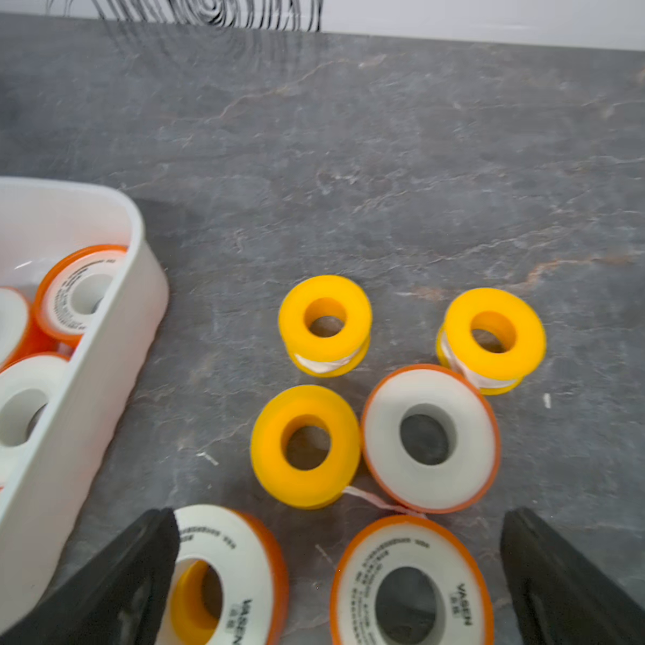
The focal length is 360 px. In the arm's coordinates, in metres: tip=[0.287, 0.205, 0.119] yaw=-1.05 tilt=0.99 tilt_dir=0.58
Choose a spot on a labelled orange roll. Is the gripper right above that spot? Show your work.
Labelled orange roll: at (411, 587)
Where the gripper would land: (355, 535)
Error right in the picture ≈ 0.028 m
Error up in the picture ≈ -0.020 m
Picture right, in the arm's axes = (cos(yaw), sin(yaw)) = (cos(-1.05), sin(-1.05)) = (0.498, -0.867)
Picture up, in the arm's axes = (-sin(yaw), cos(yaw)) = (0.867, 0.498)
Move = error right × picture right + error up × picture up = 0.028 × (0.498, -0.867) + (-0.020) × (0.867, 0.498) = (-0.003, -0.034) m
Goal = tip + move = (0.287, 0.205) + (-0.003, -0.034) = (0.284, 0.171) m
Distance to move = √((-0.003)² + (-0.034)²) = 0.034 m
Lined up (within 0.02 m)? 0.034 ≥ 0.02, so no
